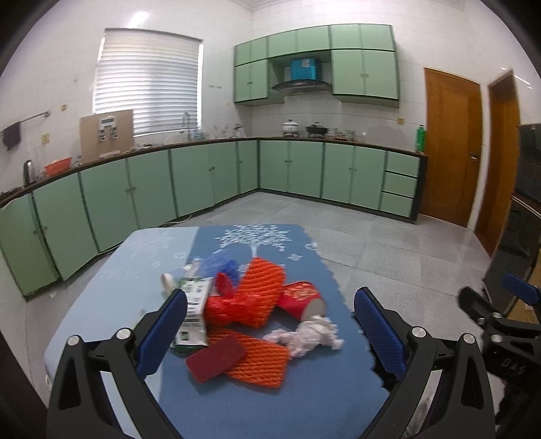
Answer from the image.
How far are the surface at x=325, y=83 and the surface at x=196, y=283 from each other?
Approx. 2.53 m
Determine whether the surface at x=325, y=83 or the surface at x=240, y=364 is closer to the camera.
The surface at x=240, y=364
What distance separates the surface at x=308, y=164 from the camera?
Approx. 2.37 m
